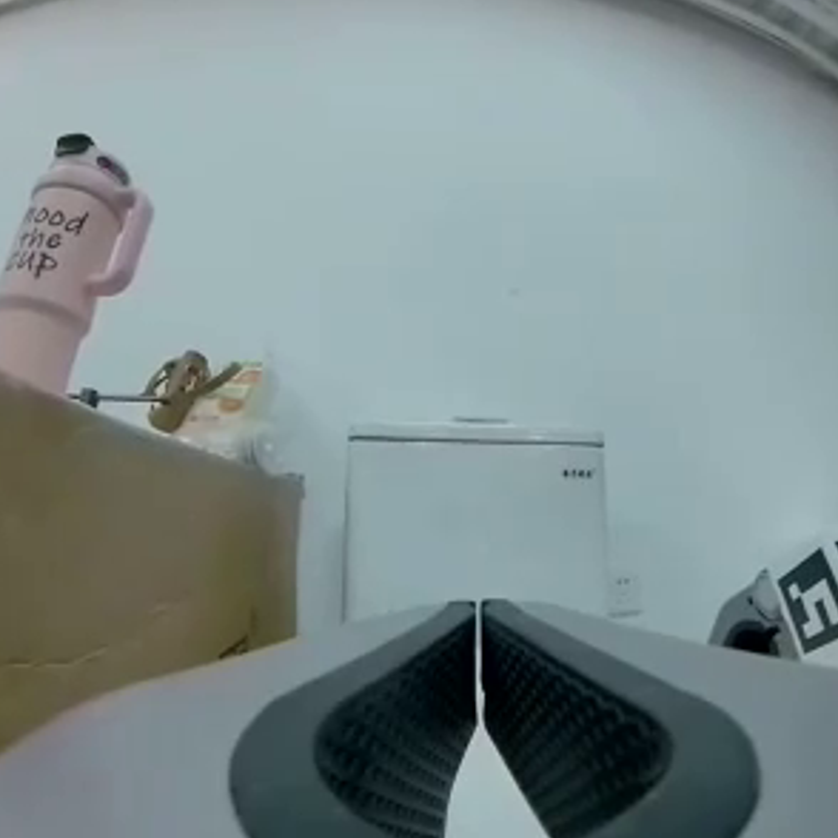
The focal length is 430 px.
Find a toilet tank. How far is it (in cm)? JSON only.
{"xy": [483, 517], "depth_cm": 54.7}
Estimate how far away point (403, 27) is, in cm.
106.5
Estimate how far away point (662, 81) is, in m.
1.208
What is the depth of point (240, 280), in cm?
79.3
